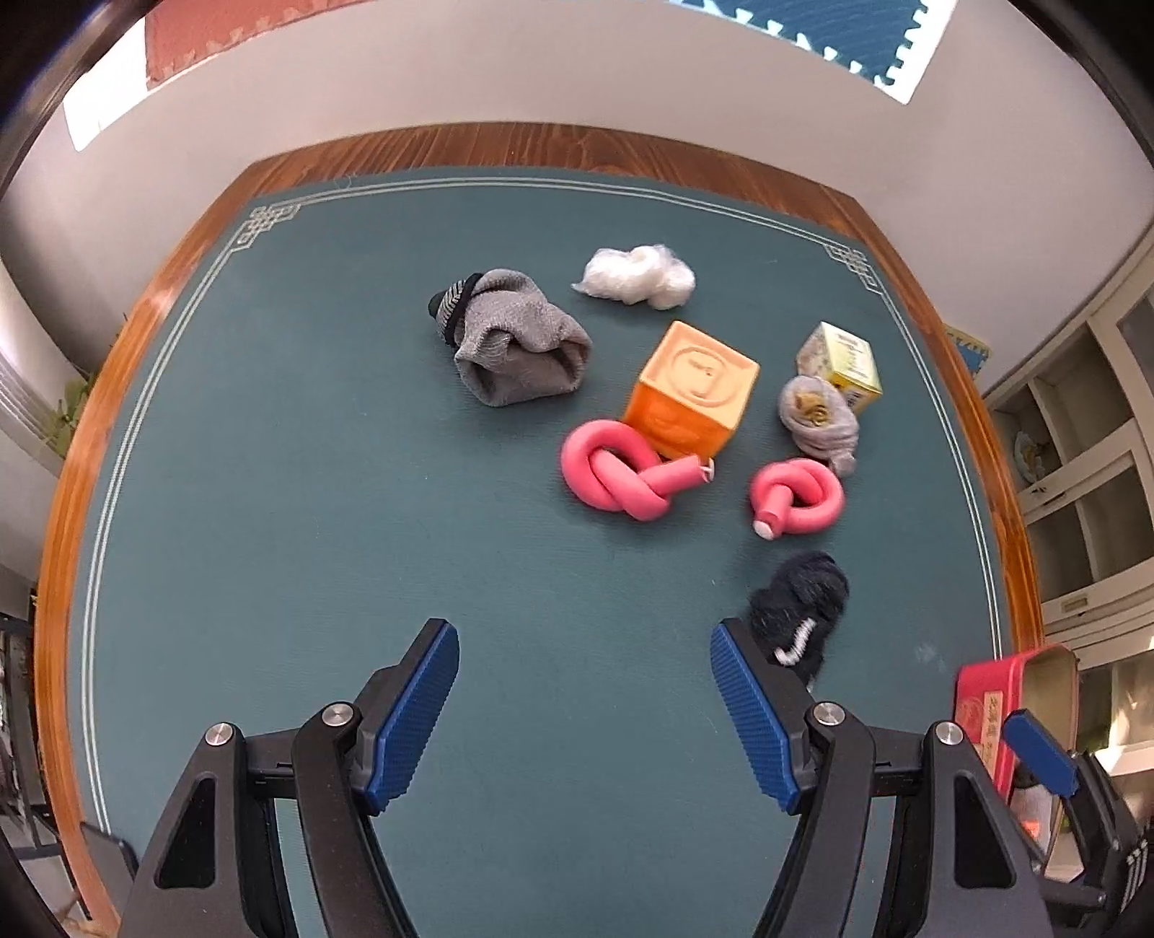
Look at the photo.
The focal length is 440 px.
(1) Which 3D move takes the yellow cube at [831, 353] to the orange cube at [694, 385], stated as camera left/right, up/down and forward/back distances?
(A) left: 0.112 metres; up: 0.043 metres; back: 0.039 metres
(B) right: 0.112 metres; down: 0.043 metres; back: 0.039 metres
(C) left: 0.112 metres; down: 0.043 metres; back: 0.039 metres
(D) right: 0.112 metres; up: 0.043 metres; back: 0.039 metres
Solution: (C)
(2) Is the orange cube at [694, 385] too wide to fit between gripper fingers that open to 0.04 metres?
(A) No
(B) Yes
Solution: (B)
